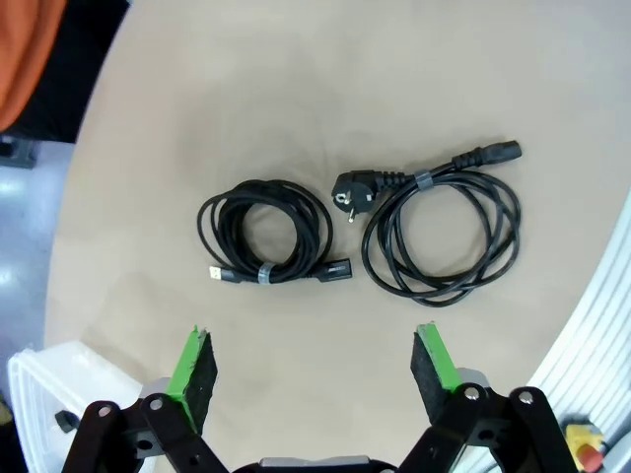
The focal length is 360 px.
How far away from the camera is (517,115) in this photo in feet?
0.914

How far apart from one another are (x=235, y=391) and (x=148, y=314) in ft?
0.445

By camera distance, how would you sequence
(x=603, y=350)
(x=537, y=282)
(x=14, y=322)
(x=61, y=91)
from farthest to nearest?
(x=14, y=322) → (x=61, y=91) → (x=603, y=350) → (x=537, y=282)

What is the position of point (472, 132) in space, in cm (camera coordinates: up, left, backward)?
(10.0, -14.2, -29.0)

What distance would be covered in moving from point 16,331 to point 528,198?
2644 millimetres

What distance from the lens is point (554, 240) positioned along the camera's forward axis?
0.290m

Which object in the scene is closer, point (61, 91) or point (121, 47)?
point (121, 47)

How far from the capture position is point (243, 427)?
1.277ft

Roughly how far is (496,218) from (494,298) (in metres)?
0.076

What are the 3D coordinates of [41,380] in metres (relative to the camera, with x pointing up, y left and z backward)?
(-0.154, 0.307, -0.297)

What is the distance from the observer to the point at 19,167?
1.360 metres

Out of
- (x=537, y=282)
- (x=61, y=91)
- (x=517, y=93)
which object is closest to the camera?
(x=517, y=93)

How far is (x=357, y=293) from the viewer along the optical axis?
0.334m

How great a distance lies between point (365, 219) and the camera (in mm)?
322

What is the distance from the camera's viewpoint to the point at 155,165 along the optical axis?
0.351 m

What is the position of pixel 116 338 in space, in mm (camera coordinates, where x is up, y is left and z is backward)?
(-123, 255, -403)

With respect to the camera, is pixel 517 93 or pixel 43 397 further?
pixel 43 397

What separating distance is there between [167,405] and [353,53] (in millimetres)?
313

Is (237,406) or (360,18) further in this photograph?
(237,406)

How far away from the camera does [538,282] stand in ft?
0.983

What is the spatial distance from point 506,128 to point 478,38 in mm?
90

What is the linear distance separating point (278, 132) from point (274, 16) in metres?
0.122

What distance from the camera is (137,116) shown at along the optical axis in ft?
1.137
